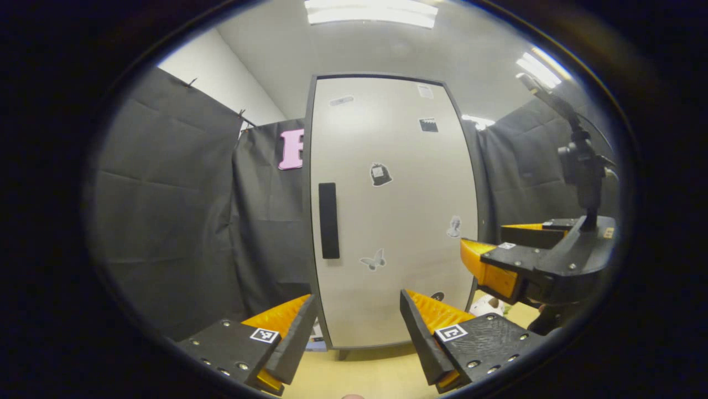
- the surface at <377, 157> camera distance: 35 cm
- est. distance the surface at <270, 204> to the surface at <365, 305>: 93 cm
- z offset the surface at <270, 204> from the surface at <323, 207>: 71 cm
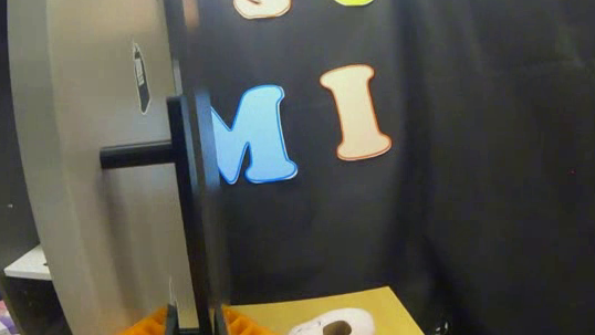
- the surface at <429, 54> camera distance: 98 cm
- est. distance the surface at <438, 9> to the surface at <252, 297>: 111 cm
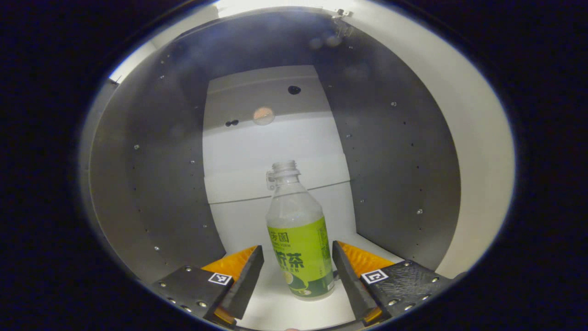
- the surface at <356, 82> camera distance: 22 cm
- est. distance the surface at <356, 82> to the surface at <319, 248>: 32 cm
